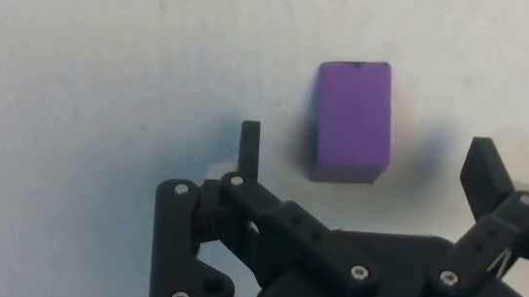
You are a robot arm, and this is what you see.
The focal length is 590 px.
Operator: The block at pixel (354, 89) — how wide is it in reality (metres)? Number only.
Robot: 0.028
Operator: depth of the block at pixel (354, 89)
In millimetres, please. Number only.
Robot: 237
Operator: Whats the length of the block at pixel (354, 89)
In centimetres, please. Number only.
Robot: 5.3
